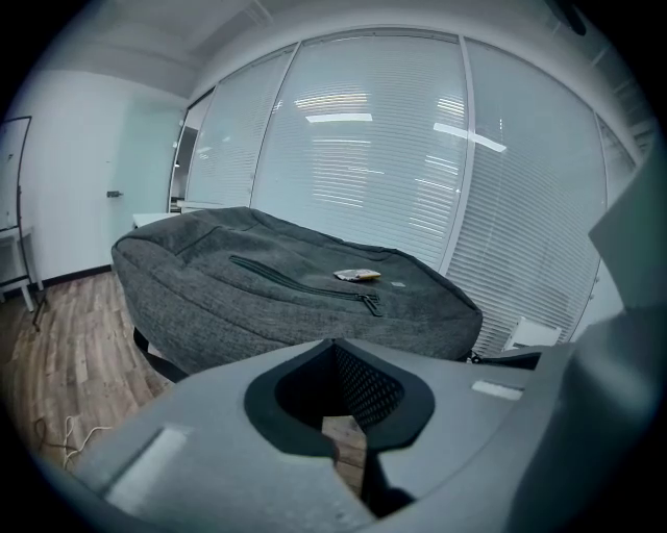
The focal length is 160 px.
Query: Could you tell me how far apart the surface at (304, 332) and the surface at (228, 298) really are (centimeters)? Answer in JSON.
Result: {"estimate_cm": 6.3}
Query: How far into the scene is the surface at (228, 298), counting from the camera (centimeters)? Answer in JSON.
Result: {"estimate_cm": 10.5}
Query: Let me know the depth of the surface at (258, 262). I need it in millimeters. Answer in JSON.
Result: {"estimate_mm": 158}
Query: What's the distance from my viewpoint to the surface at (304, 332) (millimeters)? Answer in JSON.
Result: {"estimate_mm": 107}
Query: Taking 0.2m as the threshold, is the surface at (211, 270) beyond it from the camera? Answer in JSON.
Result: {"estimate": false}
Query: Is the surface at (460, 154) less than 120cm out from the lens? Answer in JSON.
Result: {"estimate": true}
